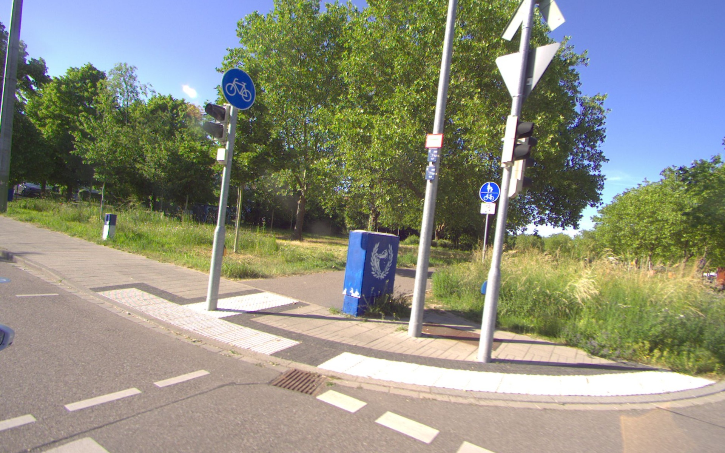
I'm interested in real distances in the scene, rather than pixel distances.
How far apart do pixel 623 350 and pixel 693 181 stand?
32.6m

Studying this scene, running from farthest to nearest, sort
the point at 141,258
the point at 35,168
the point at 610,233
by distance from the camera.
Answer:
the point at 610,233 > the point at 35,168 > the point at 141,258

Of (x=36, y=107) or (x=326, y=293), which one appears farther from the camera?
(x=36, y=107)

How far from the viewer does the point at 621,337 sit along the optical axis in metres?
5.84

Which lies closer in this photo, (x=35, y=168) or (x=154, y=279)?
(x=154, y=279)

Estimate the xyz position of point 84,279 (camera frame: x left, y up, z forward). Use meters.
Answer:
(5.26, -0.77, 7.01)

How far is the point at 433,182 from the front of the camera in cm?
556

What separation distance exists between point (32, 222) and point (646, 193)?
196 ft

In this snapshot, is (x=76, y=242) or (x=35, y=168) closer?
(x=76, y=242)

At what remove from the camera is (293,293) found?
7.62 meters

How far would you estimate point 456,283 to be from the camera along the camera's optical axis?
8.96 m

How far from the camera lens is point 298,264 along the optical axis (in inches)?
430

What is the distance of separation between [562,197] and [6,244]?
24.5 meters

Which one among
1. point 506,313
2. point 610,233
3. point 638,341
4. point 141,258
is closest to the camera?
point 638,341

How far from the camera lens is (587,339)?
233 inches

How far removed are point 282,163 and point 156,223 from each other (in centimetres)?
1008

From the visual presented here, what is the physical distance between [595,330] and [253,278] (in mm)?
6973

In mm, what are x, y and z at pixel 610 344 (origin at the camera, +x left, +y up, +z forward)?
(-3746, -1582, 5673)

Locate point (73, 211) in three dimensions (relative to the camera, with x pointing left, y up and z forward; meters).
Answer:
(13.68, 1.15, 17.51)

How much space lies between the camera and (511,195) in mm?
4778

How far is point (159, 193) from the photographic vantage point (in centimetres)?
3318

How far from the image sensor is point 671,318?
5.97 metres

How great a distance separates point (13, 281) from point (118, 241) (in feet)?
18.6
